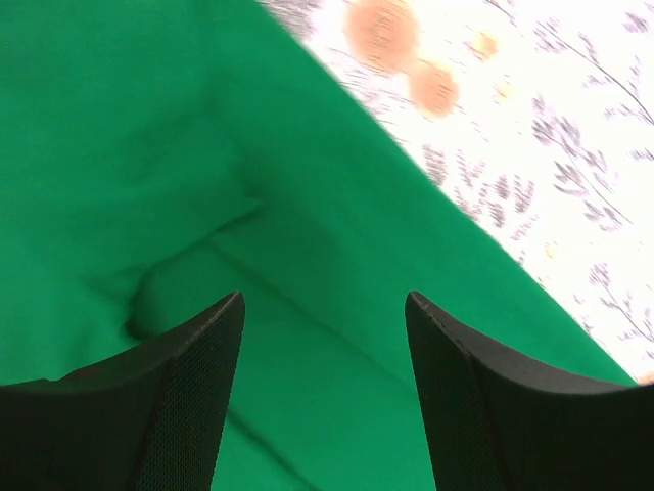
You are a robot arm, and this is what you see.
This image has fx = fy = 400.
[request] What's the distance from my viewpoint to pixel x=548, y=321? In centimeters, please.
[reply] 24 centimeters.
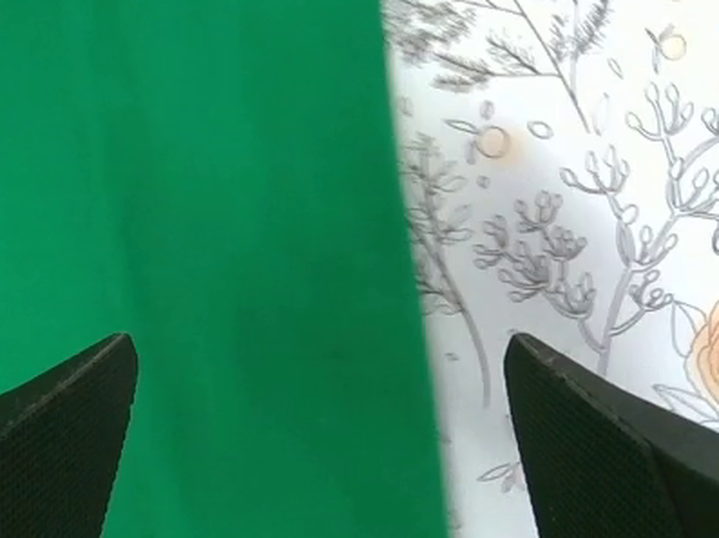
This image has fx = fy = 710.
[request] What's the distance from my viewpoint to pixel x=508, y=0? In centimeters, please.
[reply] 20 centimeters.
